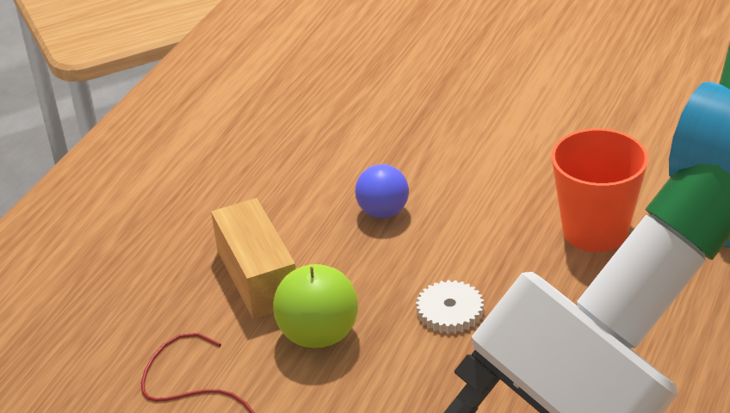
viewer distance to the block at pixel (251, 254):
1.18 m
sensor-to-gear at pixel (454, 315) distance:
1.16 m
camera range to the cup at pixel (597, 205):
1.18 m
